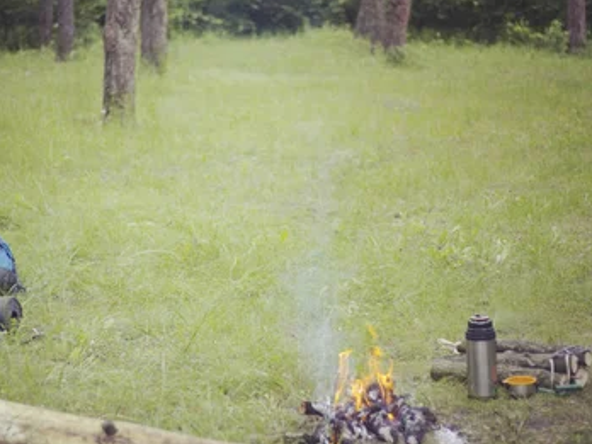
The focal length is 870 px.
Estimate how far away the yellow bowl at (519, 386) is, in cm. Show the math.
Endpoints: (502, 382), (537, 382)
Actual span ≈ 22.1 cm
Span in the image = 537 - 502 = 35 px
Distance = focal length × actual span / span in the image = 870 × 22.1 / 35 = 549.3 cm
